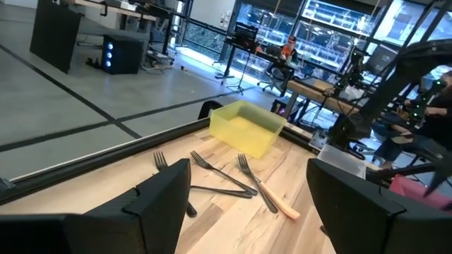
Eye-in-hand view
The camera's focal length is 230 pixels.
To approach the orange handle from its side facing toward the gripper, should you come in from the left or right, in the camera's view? left
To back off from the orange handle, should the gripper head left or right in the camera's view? left
